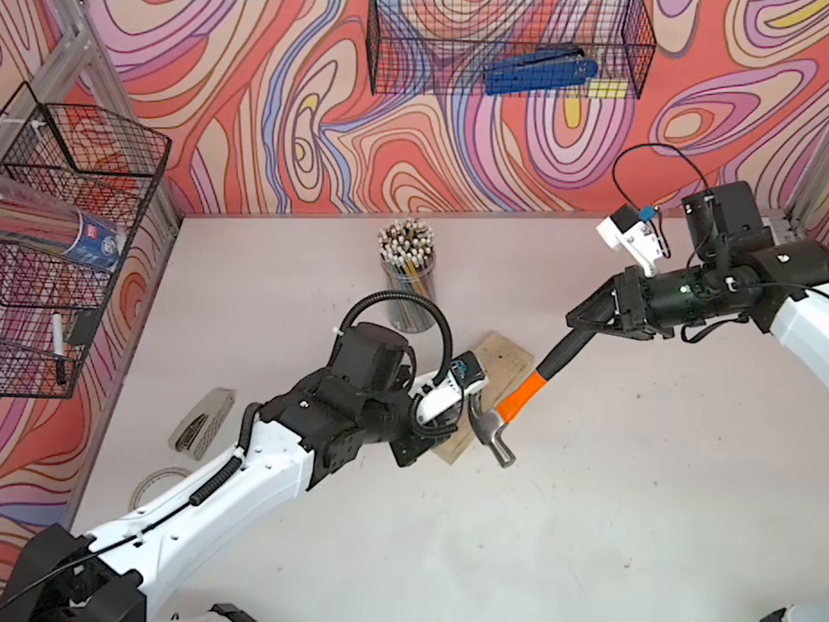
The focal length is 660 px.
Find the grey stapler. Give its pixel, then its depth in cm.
(195, 429), 92.6 cm
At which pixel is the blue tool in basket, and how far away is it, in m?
(535, 68), 0.837 m
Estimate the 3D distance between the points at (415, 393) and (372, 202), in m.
0.61
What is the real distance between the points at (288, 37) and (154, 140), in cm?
26.9
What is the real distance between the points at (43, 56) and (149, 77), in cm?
16.1
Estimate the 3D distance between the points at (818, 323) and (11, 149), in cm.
87.1
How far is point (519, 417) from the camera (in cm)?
76.6
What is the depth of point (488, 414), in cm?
79.3
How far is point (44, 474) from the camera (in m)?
0.89
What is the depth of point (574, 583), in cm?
82.4
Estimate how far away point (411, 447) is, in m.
0.73
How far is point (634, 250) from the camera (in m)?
0.71
